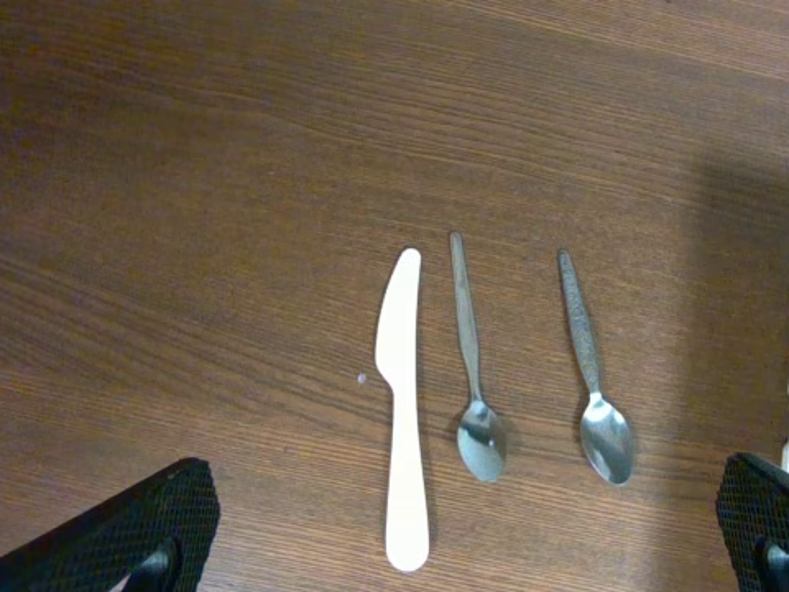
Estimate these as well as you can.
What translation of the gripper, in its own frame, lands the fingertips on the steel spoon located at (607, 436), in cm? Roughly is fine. Shift 8 cm right, 13 cm down and 16 cm forward.
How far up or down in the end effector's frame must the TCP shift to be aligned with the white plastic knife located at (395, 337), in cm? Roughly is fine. Move 8 cm down.
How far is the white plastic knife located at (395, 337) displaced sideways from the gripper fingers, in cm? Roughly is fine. 4 cm left, approximately.
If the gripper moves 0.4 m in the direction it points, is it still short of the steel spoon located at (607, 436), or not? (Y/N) N.
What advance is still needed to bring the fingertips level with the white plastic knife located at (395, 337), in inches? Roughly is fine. The white plastic knife located at (395, 337): 8 in.
